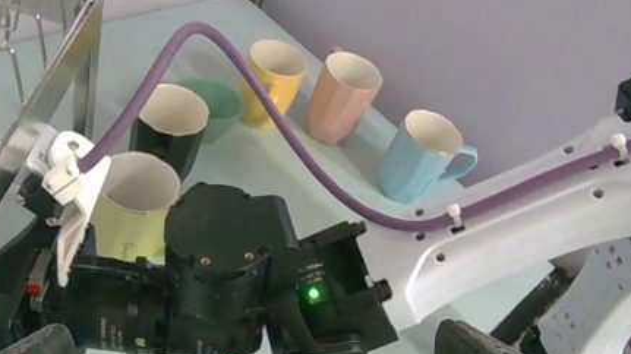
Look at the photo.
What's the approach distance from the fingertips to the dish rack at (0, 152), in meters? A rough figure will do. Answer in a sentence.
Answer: Measured along the approach axis, the fingertips are short of the dish rack at (0, 152) by 0.12 meters.
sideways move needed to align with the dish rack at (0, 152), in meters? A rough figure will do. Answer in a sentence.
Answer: Relative to the jaws, the side-to-side position of the dish rack at (0, 152) is 0.11 meters to the left.
